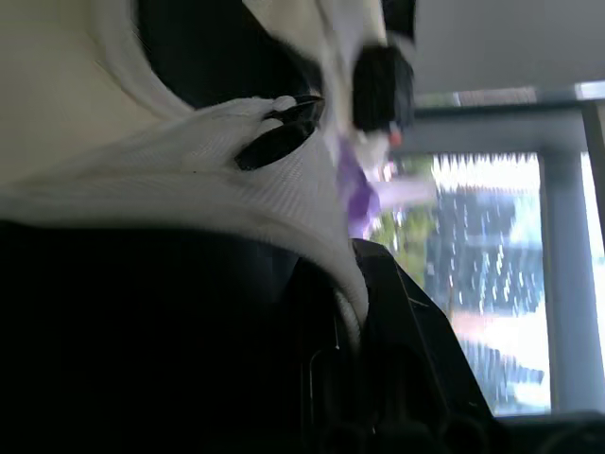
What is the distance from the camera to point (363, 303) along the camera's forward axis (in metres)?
0.061

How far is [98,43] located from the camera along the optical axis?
6.18 inches

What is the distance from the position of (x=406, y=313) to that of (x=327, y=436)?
2.3cm

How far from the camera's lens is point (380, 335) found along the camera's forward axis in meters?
0.058

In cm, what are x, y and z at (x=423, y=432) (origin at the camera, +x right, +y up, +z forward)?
(1.8, -3.1, 5.6)

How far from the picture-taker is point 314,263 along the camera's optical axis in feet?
0.207

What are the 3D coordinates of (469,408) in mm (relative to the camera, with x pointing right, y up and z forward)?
(28, -30, 61)

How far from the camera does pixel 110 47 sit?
0.158 m

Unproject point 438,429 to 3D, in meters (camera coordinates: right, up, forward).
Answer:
(0.021, -0.031, 0.057)

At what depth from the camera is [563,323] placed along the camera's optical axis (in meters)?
1.079

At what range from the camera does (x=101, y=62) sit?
0.159 m

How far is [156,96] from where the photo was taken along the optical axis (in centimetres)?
16.8

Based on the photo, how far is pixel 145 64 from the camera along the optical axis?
164 mm
